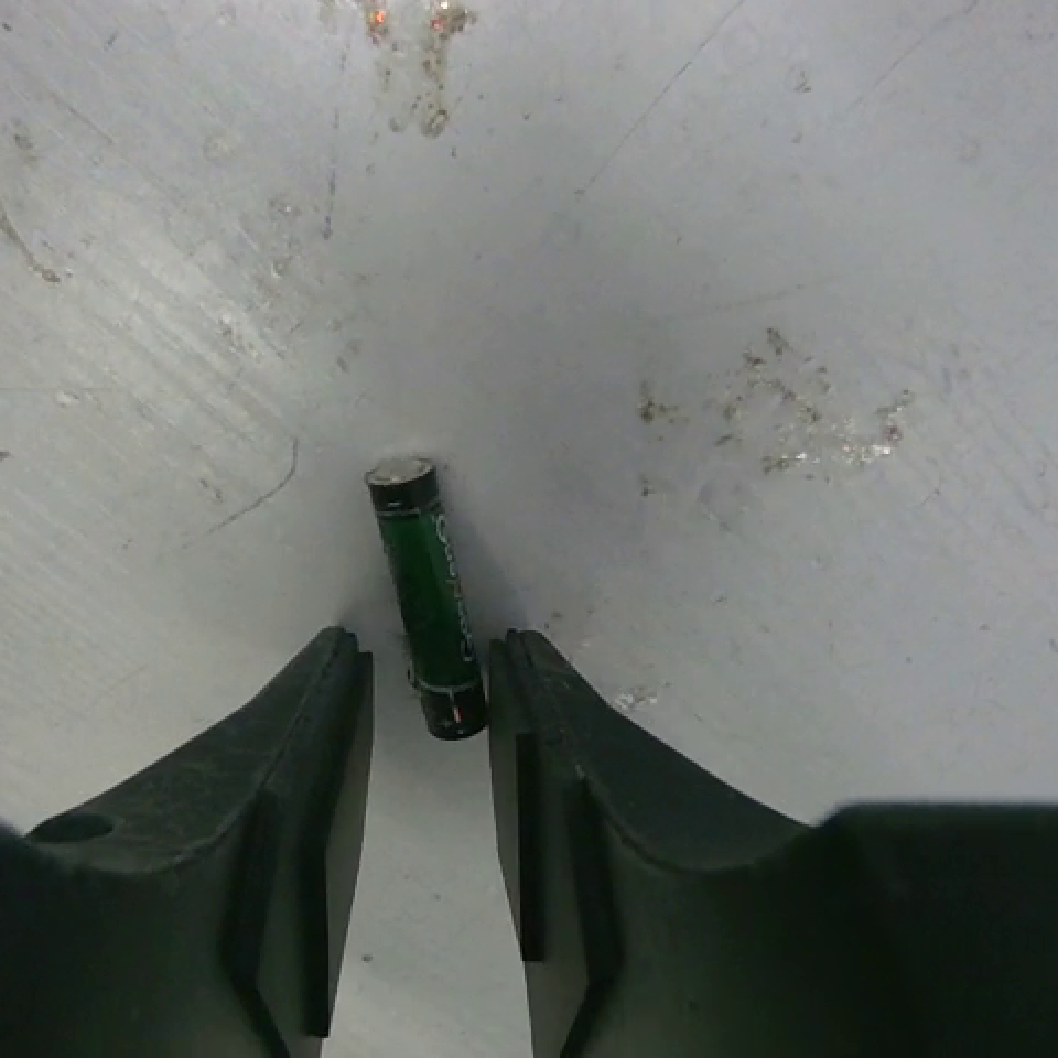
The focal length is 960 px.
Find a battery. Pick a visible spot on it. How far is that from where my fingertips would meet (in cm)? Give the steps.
Where the fingertips would meet: at (427, 645), depth ≈ 14.9 cm
Battery: at (404, 490), depth ≈ 13.3 cm
Forward = object depth - fingertip depth = 13.3 - 14.9 = -1.6 cm
Right of the fingertips ≈ -0.3 cm
Down from the fingertips ≈ -2.3 cm
Straight-line distance = √(forward² + right² + down²) = √((-1.6)² + (-0.3)² + (-2.3)²) = 2.8 cm
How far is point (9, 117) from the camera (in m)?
0.121
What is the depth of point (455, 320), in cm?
13.0
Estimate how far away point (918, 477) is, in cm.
13.8
